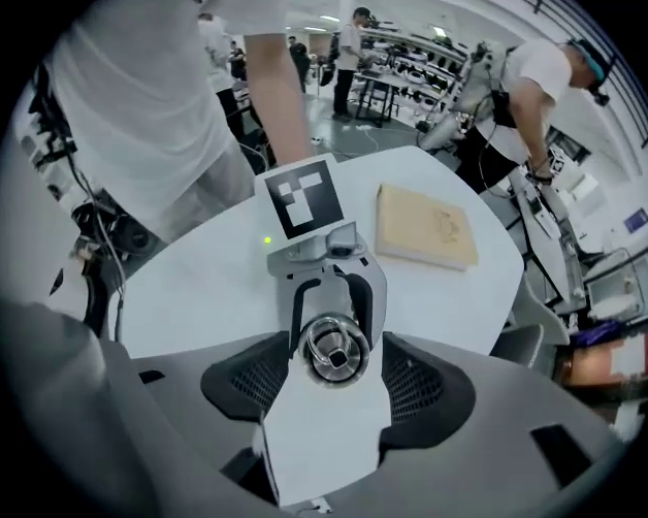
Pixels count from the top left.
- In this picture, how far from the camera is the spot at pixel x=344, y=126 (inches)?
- 72.4 inches
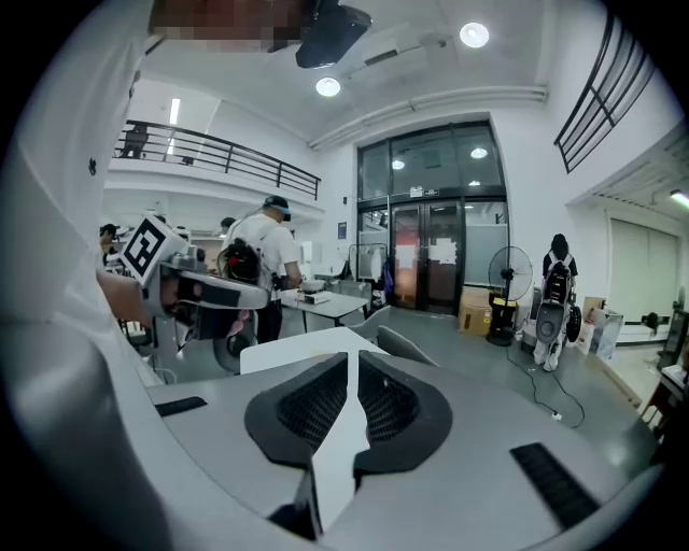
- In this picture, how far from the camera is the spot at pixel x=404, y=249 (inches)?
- 139.9 inches
